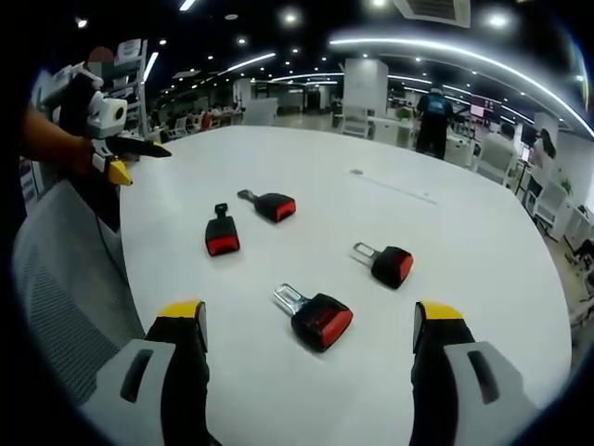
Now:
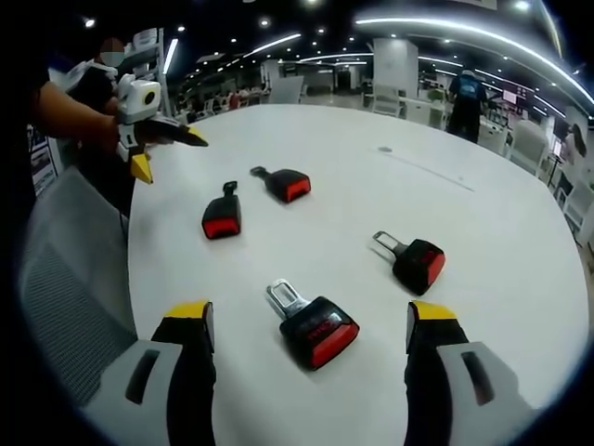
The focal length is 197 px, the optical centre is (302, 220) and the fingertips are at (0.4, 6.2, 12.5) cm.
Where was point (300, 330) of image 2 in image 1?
[308, 319]
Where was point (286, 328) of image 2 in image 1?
[296, 319]
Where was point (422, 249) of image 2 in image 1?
[394, 254]
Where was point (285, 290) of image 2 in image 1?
[288, 292]
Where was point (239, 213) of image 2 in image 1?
[236, 232]
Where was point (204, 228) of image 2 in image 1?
[207, 246]
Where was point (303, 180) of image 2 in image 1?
[289, 203]
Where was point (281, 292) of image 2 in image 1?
[285, 293]
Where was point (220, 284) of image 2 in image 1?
[229, 293]
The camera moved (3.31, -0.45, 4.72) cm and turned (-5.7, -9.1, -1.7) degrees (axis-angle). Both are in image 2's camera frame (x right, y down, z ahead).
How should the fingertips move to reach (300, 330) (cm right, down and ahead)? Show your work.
Match in image 1: (308, 319)
Lens distortion: large, but it mostly cancels out here
Corrected for the turn = (308, 319) rotated by (5.7, 9.1, 1.7) degrees = (336, 297)
Disparity in x = 336 - 300 = 36 px
Pixels from centre = 336 - 302 = 34 px
Depth = (focal length · move right - pixels from centre · move ahead) / disparity = (197 · 3.31 - 34 · 4.72) / 36 = (652.07 - 160.48) / 36 = 491.59 / 36 = 13.7 cm
Right of the camera ≈ -0.2 cm
Down from the camera ≈ 8.6 cm
Offset = (right, down, depth) - fingertips = (-0.2, 8.6, 13.7) - (0.4, 6.2, 12.5) = (-0.6, 2.4, 1.2) cm
Would the fingertips close on that exact spot? no
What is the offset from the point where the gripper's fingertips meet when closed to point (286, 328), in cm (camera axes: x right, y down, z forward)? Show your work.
Match in image 1: (296, 319)
Lens distortion: large, but it mostly cancels out here
Corrected for the turn = (296, 319) rotated by (5.7, 9.1, 1.7) degrees = (324, 296)
Disparity in x = 324 - 286 = 38 px
Pixels from centre = 324 - 302 = 22 px
Depth = (focal length · move right - pixels from centre · move ahead) / disparity = (197 · 3.31 - 22 · 4.72) / 38 = (652.07 - 103.84) / 38 = 548.23 / 38 = 14.4 cm
Right of the camera ≈ -1.4 cm
Down from the camera ≈ 8.9 cm
Offset = (right, down, depth) - fingertips = (-1.4, 8.9, 14.4) - (0.4, 6.2, 12.5) = (-1.8, 2.7, 1.9) cm
Would the fingertips close on that exact spot? no
